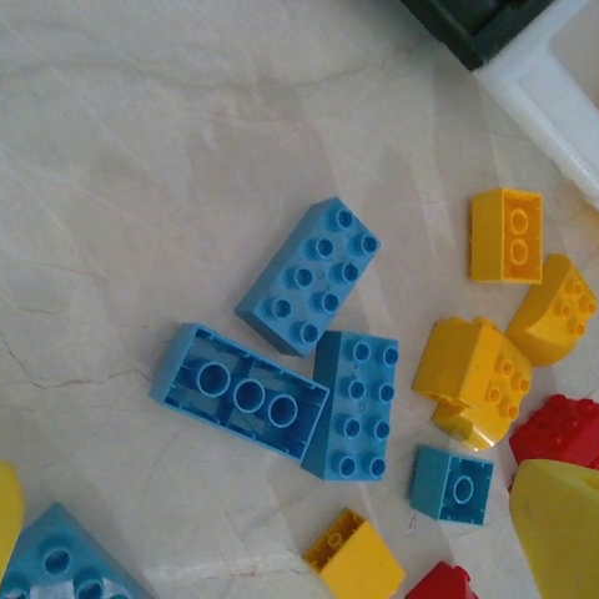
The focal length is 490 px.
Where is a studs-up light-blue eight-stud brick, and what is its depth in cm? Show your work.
Position in the image: (353, 362)
Endpoints: (341, 479), (360, 333)
Span in pixels = sqrt((360 - 341)^2 + (479 - 333)^2) = 147 px
Real span ≈ 6.1 cm
Depth = focal length * real span / span in pixels = 490 * 6.1 / 147 = 20.3 cm
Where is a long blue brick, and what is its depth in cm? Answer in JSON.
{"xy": [58, 562], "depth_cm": 15.9}
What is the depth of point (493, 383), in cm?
24.8
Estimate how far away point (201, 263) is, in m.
0.202
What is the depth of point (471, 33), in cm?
22.4
